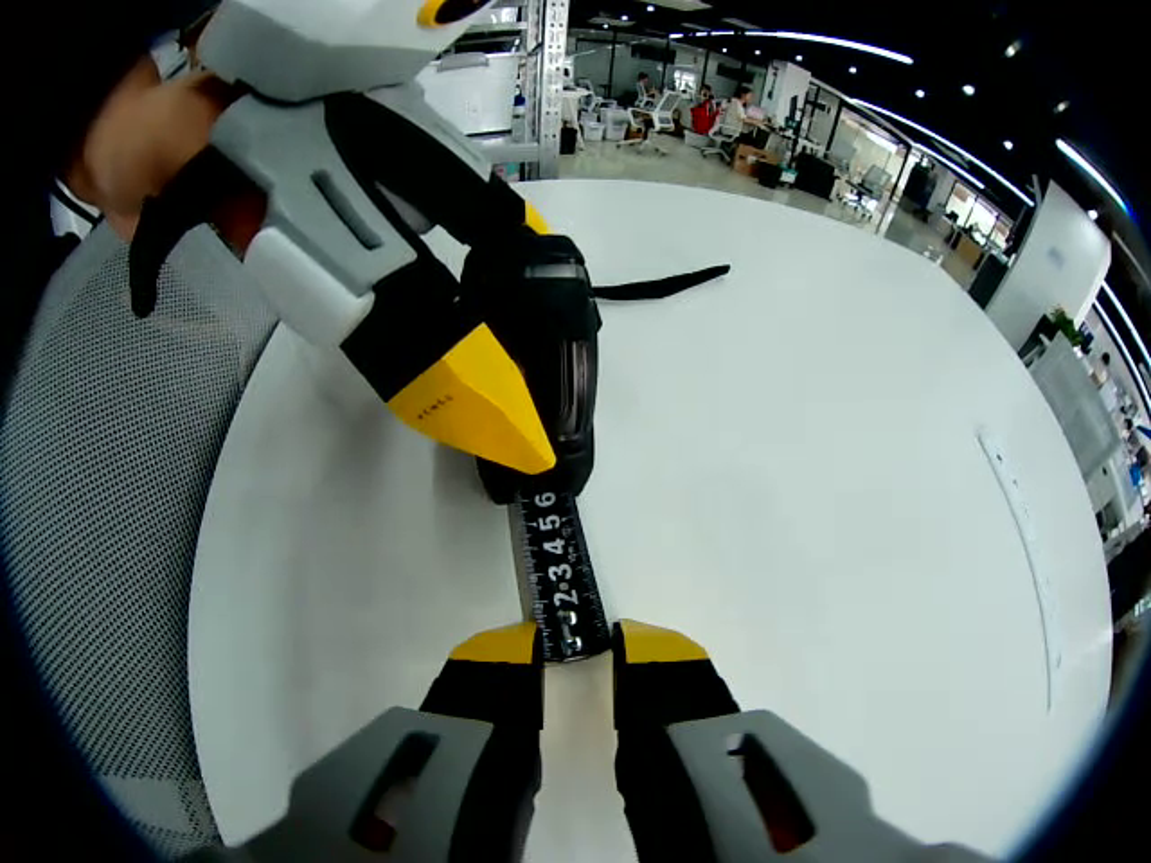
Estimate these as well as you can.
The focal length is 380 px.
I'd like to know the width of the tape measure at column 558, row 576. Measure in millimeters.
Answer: 25 millimetres, roughly.
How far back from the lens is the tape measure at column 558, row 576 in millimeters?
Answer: Somewhere near 127 millimetres.
